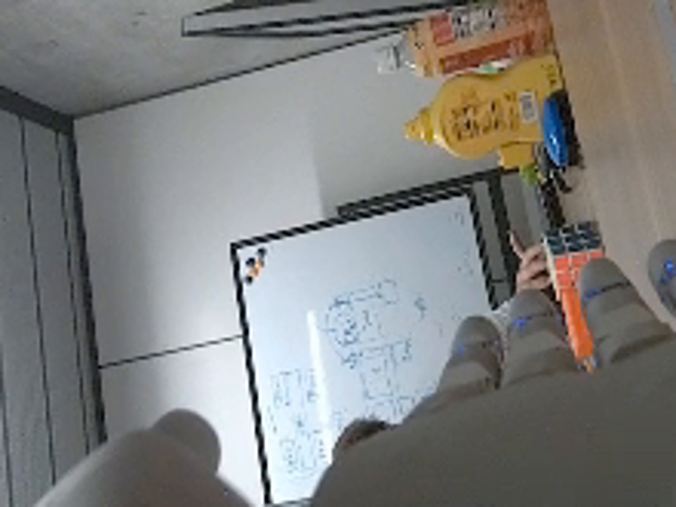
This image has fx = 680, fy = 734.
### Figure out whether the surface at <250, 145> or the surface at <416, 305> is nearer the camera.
the surface at <416, 305>

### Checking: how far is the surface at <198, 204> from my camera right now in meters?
2.46 metres

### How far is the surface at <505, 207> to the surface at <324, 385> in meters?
0.72 metres

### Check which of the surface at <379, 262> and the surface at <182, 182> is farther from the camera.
the surface at <182, 182>

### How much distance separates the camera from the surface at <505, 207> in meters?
1.97 metres

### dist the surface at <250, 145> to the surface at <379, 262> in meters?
0.71 metres

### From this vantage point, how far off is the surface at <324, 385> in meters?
2.03 metres

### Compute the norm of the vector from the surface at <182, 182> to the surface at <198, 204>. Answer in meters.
0.10 metres

